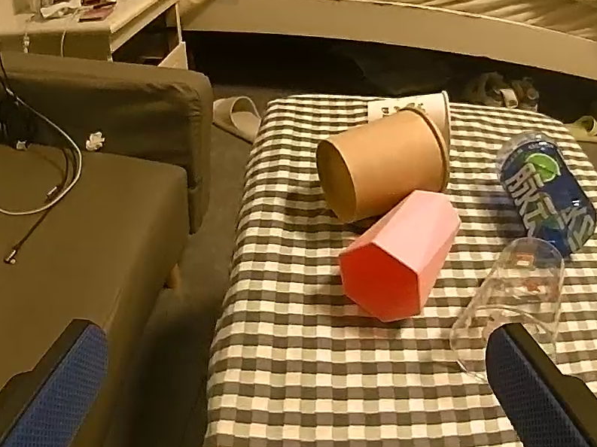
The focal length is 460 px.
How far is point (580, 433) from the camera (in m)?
0.063
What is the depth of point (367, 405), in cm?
27.0
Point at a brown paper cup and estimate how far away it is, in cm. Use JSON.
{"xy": [369, 165], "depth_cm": 35.3}
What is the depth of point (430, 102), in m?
0.434
